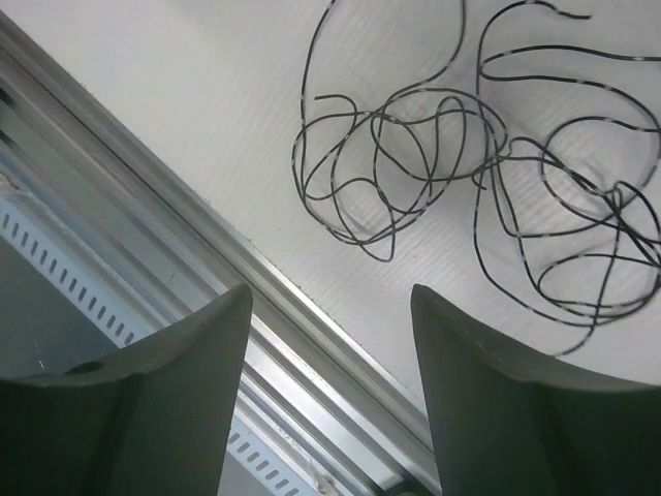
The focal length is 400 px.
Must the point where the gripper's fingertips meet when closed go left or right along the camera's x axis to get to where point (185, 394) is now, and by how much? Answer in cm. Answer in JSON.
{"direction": "left", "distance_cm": 3.0}

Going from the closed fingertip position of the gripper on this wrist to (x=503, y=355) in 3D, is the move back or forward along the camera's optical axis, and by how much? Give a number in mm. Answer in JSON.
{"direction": "back", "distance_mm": 66}

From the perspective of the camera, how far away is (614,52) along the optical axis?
0.17 meters

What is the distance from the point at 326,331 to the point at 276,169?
0.358ft

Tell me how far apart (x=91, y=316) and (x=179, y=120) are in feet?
0.64

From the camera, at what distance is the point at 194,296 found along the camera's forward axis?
294 mm

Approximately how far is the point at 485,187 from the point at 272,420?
0.23m

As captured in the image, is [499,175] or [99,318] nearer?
[499,175]

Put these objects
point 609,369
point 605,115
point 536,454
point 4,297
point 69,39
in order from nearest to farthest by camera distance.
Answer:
1. point 536,454
2. point 605,115
3. point 609,369
4. point 69,39
5. point 4,297

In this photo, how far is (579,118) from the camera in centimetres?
18.5

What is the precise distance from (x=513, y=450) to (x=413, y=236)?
0.551 ft

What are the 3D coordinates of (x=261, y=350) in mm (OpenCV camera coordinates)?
(-50, 70, 290)

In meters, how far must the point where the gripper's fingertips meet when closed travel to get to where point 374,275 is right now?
0.10

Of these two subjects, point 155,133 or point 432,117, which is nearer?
point 432,117

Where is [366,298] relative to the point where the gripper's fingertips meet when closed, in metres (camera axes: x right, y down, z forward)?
(0.023, 0.010, 0.101)

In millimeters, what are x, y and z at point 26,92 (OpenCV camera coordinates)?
(-219, -115, 286)

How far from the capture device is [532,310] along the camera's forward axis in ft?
0.72

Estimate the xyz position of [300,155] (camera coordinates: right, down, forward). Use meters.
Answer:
(-0.019, -0.057, 0.236)

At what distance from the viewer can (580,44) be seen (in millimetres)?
177

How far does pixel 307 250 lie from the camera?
254 mm

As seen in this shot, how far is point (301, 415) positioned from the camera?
29.8 centimetres

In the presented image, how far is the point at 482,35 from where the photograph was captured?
0.616 feet

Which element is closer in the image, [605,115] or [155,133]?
[605,115]

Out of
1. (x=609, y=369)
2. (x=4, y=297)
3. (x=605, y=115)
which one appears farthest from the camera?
(x=4, y=297)

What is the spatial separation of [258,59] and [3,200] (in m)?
0.26

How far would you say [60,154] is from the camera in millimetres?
294

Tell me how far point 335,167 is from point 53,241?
0.822 feet
